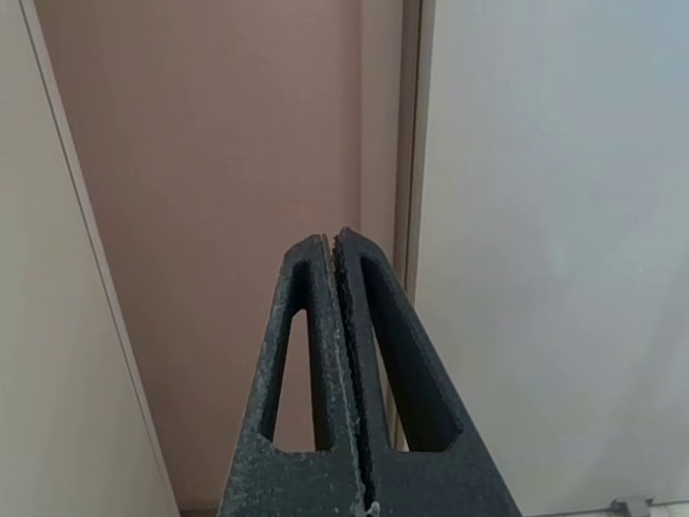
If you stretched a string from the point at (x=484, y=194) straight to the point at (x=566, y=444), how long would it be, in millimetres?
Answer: around 378 millimetres
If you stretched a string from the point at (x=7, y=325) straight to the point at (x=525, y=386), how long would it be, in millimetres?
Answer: around 570 millimetres
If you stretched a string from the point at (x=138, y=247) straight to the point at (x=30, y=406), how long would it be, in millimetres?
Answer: around 307 millimetres
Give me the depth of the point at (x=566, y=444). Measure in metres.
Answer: around 0.80 metres
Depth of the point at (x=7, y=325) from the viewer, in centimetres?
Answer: around 34 centimetres
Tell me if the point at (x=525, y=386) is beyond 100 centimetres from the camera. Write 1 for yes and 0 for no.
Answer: 0
